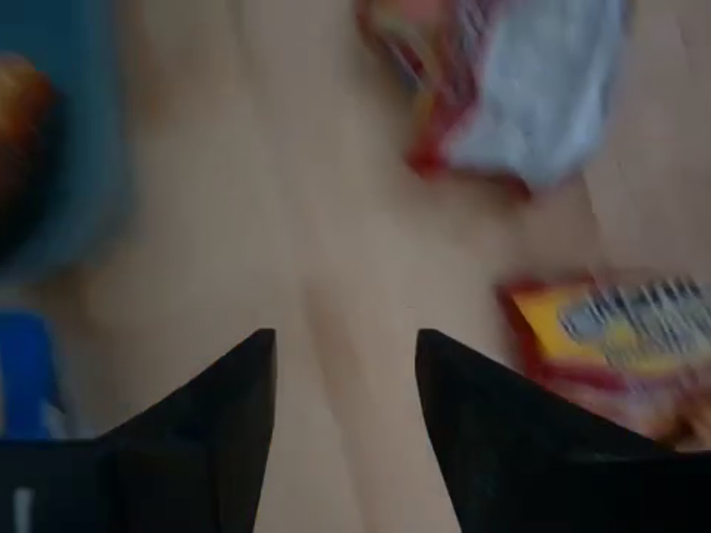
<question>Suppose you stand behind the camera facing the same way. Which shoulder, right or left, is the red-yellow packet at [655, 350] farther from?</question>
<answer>left</answer>
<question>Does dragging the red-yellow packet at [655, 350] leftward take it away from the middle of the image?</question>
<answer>no</answer>
